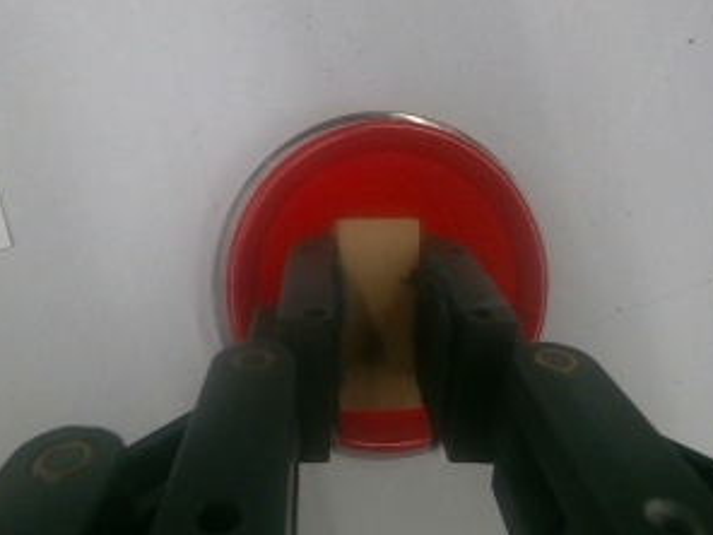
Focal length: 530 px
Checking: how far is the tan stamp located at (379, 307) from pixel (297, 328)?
2.6 centimeters.
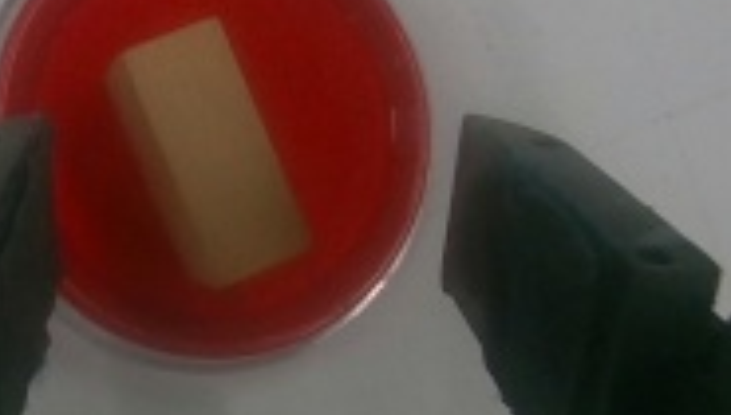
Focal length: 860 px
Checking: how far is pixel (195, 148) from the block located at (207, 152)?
0.2 centimeters.
